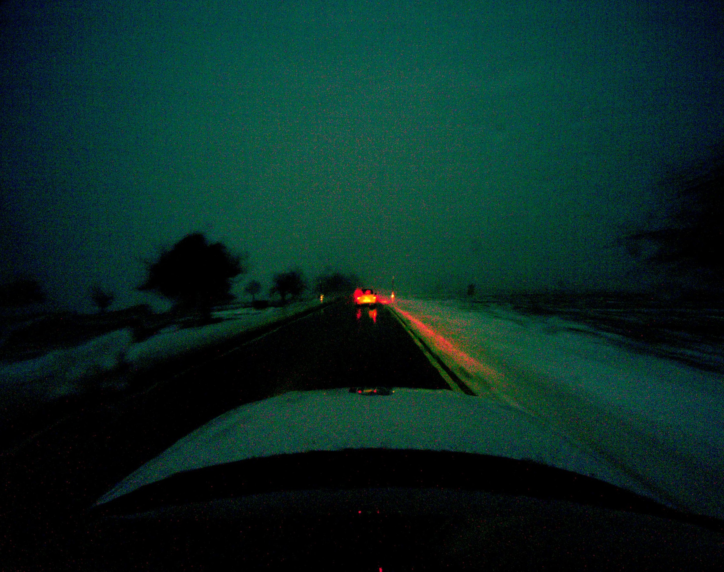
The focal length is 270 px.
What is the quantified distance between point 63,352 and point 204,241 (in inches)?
255

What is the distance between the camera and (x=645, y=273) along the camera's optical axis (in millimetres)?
9407

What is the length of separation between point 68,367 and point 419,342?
7.79 metres

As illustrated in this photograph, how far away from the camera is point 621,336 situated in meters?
7.55

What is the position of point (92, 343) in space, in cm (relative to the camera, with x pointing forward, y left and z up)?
(967, 980, -207)

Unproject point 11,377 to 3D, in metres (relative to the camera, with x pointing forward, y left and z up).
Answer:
(5.37, 7.03, -1.82)

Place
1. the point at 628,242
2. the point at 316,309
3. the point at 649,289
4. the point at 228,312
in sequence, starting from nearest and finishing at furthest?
the point at 649,289 < the point at 628,242 < the point at 316,309 < the point at 228,312

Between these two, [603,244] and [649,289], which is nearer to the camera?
[649,289]

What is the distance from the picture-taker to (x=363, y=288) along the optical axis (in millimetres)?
22133

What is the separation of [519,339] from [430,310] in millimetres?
9495

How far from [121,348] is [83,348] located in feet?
6.75

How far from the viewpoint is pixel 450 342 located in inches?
277

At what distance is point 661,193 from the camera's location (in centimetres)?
848

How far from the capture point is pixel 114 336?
10.9 metres

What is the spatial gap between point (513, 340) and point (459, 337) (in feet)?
4.78

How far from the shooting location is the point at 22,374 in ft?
18.3

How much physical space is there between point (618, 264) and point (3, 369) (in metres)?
17.6

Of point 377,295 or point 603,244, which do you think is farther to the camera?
point 377,295

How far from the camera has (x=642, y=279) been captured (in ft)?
30.8

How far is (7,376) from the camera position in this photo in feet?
17.8

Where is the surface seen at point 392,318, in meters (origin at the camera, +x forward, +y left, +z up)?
(12.41, -1.18, -1.55)

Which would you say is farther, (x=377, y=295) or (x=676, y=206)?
(x=377, y=295)

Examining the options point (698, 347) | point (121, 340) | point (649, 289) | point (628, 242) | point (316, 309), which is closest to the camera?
point (698, 347)
